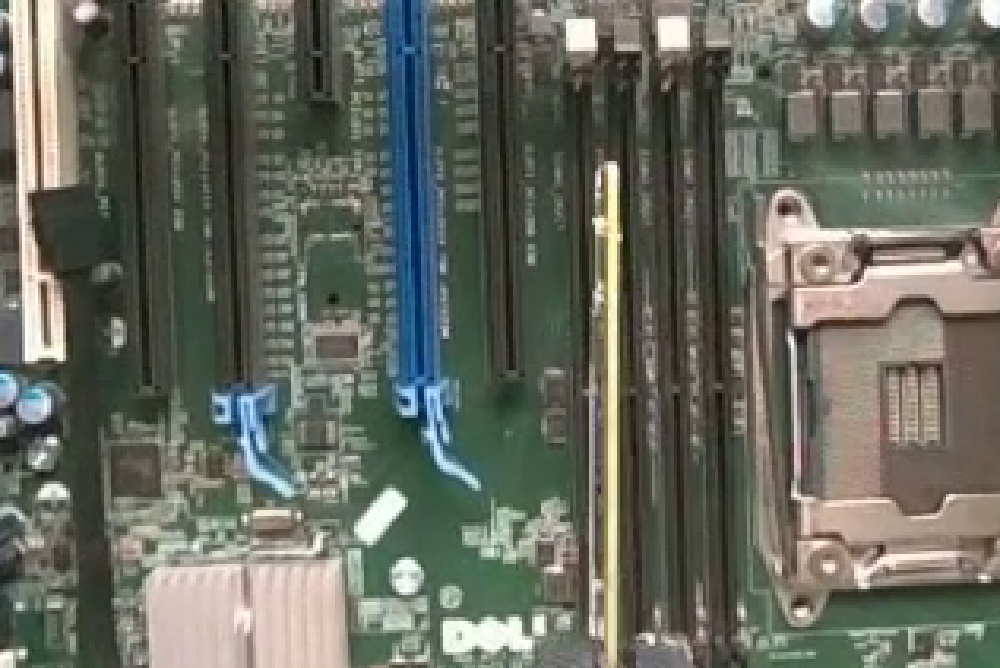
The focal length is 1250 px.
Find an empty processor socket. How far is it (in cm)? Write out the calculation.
Pixel: (916, 400)
Opposite edges: (902, 233), (919, 584)
Apparent size = √((919 − 902)² + (584 − 233)²) = 351 px
Actual size ≈ 8.3 cm
Distance from the camera = focal length × actual size ÷ apparent size = 1250 × 8.3 ÷ 351 = 29.6 cm
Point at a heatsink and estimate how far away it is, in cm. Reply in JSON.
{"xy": [251, 650], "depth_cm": 28.4}
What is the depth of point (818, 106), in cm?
29.4
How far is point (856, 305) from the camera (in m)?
0.291
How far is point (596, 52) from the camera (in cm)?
27.5
